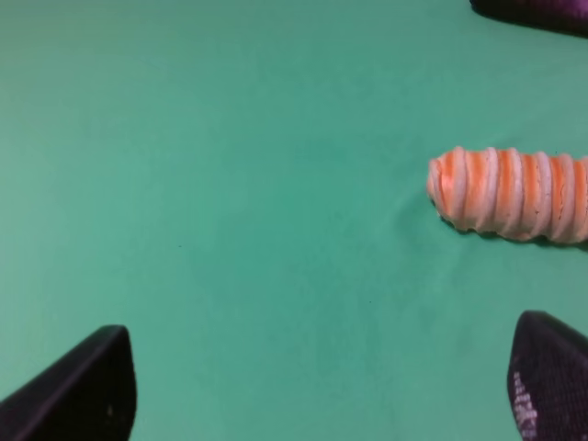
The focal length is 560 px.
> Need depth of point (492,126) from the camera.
In this image, the depth of point (492,126) is roughly 34.0 centimeters.
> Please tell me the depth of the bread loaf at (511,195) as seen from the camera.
The bread loaf at (511,195) is at a depth of 28.4 centimeters.
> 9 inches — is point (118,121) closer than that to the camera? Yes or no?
no
